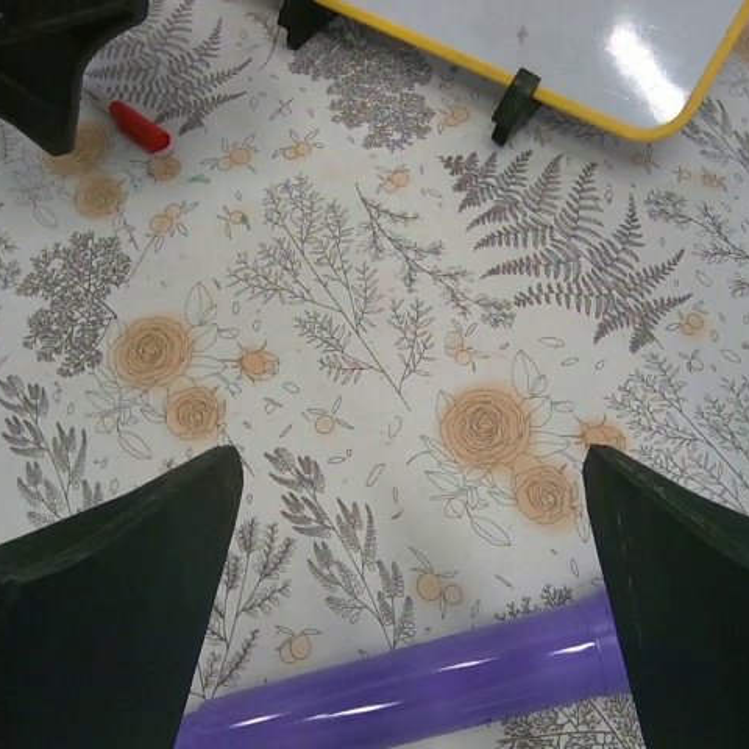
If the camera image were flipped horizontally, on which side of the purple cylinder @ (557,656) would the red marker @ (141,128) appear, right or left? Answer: right
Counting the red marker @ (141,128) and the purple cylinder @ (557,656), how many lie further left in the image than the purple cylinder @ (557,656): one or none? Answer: one
